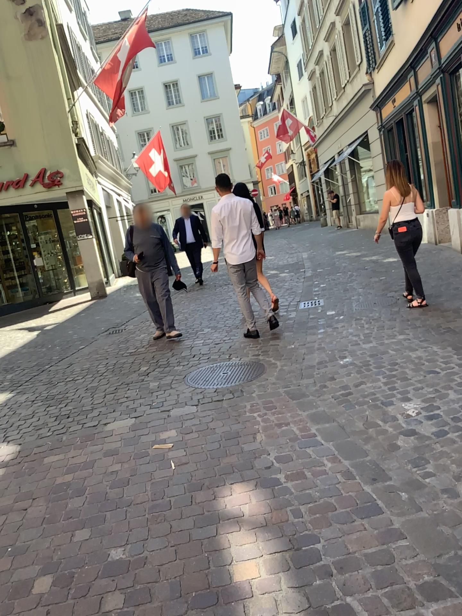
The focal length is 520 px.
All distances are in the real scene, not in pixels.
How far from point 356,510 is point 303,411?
1199 mm

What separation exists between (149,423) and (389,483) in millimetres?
1768

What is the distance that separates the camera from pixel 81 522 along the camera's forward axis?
249cm

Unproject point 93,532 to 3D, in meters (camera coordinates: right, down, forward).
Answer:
(-0.64, 1.04, 2.39)

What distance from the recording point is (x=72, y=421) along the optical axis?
392cm

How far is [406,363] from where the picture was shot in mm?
3902

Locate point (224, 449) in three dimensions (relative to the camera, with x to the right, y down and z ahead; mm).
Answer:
(-47, 840, 3012)

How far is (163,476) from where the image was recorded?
2807 millimetres

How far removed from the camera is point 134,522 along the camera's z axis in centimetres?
241

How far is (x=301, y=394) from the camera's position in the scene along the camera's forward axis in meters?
3.74

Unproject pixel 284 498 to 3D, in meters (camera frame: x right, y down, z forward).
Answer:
(0.24, 0.90, 2.42)

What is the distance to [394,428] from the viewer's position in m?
2.95

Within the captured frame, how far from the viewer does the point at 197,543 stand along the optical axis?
2174 mm

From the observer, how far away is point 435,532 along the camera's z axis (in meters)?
2.04

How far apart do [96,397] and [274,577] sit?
9.23 ft

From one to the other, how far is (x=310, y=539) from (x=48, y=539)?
122 cm
